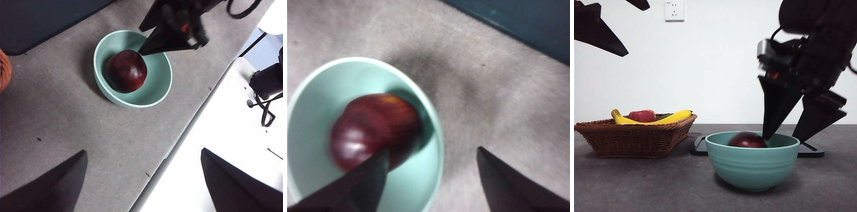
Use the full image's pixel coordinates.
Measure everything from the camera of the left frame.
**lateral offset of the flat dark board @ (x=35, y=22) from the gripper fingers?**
My estimate is 16.0 cm left.

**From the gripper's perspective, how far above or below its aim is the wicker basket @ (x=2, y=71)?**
It's 3.2 cm up.

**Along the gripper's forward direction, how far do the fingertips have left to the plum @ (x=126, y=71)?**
About 17.4 cm.

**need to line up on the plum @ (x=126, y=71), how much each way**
Translate 2.6 cm left and 1.9 cm up.

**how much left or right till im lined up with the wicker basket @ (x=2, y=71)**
Approximately 14.6 cm left.

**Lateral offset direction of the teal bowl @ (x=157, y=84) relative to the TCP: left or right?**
Hmm, right.

